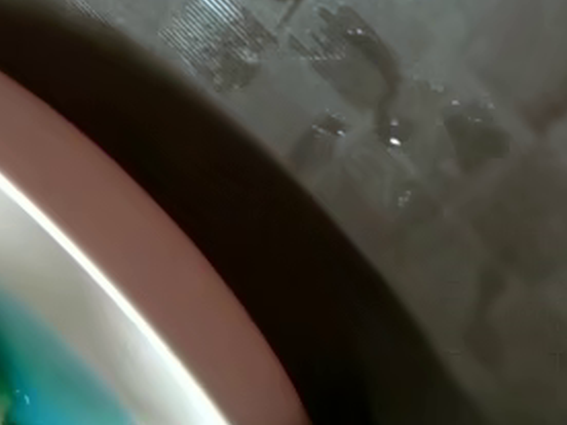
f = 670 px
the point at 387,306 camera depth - 81 millimeters
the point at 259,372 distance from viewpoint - 80 millimeters
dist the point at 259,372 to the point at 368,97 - 35 millimeters
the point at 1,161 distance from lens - 73 millimeters
